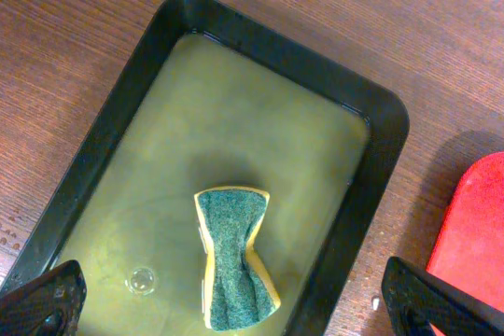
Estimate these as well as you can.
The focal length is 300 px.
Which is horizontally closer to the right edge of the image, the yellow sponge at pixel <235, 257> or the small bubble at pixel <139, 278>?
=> The yellow sponge
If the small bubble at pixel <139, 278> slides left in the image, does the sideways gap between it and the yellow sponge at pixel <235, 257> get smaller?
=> No
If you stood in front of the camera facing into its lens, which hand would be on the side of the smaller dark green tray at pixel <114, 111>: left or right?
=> Right
